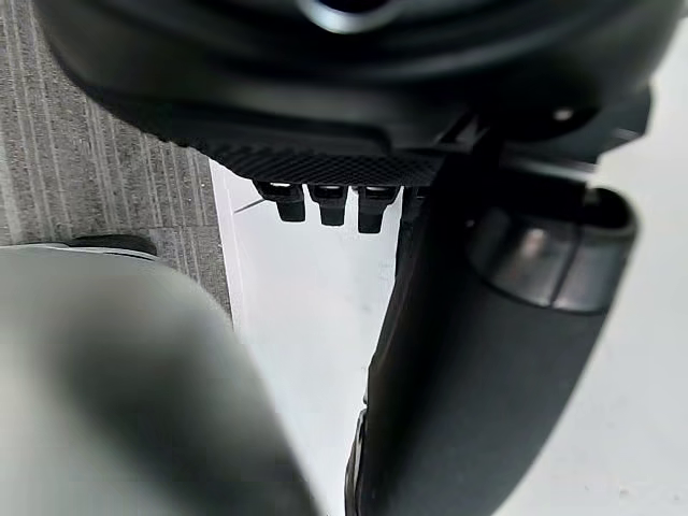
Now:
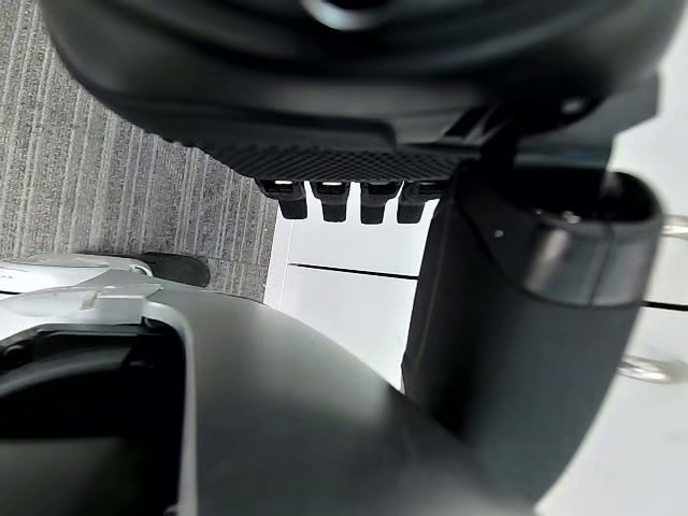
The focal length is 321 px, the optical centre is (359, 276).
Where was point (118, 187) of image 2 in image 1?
[23, 172]
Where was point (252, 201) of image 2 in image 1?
[177, 157]
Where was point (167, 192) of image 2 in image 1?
[78, 166]
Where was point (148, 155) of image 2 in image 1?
[44, 129]
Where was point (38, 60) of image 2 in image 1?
out of view
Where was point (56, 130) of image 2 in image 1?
out of view
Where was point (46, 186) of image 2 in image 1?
out of view
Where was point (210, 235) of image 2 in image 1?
[142, 204]
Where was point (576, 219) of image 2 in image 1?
moved
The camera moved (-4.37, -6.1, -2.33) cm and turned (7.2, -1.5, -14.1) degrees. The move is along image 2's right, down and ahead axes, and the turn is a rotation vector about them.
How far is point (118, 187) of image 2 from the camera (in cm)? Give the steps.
Match in image 1: (23, 172)
Lens distortion: too large to triangulate
Depth by eye: about 49.9 cm
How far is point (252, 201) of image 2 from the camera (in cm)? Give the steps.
Match in image 1: (177, 157)
Lens distortion: small
Without the rotation = (177, 157) rotated by (-7.2, 1.5, 14.1) degrees = (223, 165)
Parallax in y = 165 - 201 = -36 px
Pixels from centre = 165 - 276 = -111 px
Depth = (focal length * move down - pixels from centre * move ahead) / parallax = (321 * (-6.1) - (-111) * (-2.33)) / (-36) = (-1958.1 - 258.63) / (-36) = -2216.73 / (-36) = 61.6 cm
